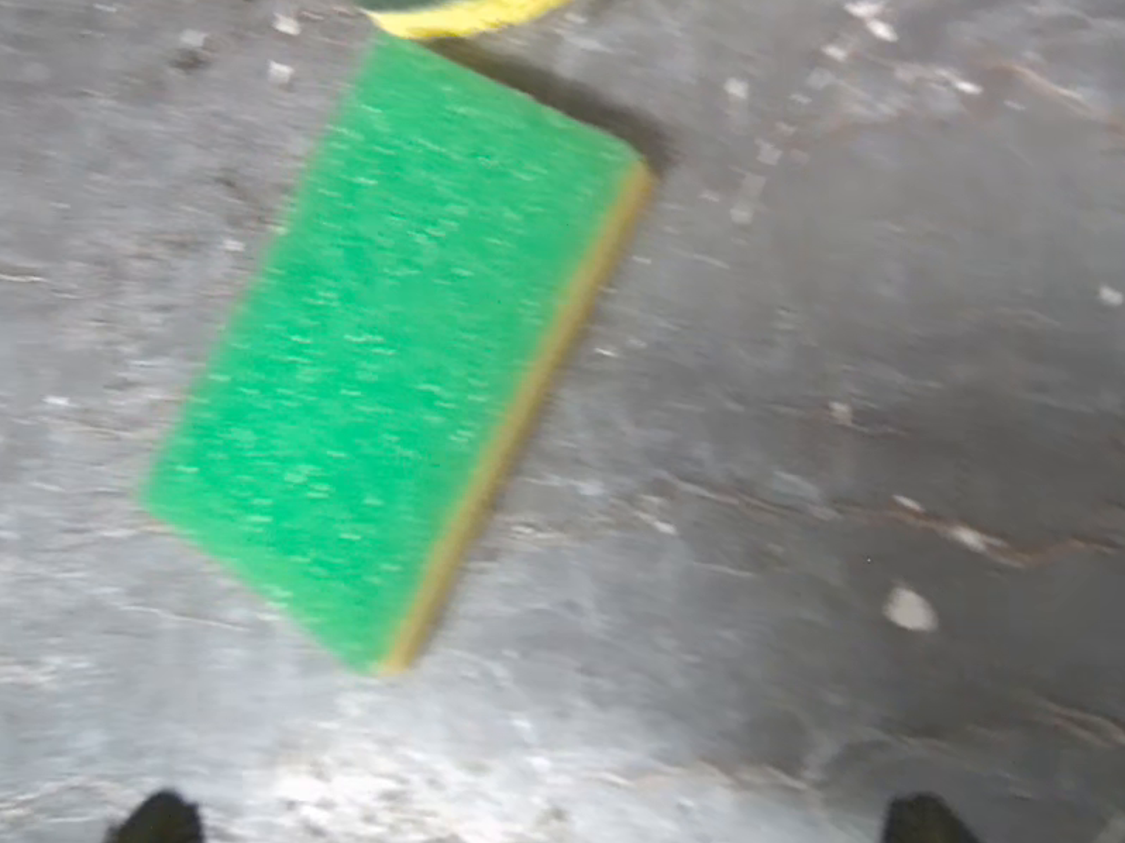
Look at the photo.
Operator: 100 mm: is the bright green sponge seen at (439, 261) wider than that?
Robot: no
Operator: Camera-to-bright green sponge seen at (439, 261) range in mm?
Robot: The depth is 202 mm.
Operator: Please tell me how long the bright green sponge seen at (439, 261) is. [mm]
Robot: Roughly 112 mm at its longest.
